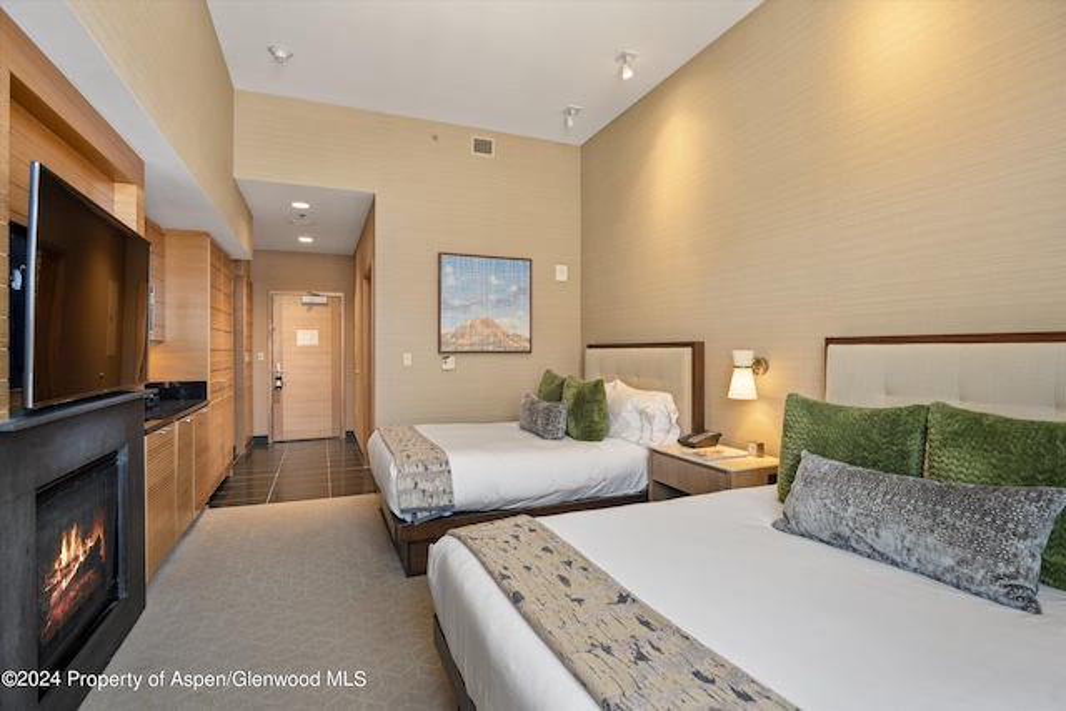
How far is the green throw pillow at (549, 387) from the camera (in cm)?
413.7
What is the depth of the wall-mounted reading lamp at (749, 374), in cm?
302.9
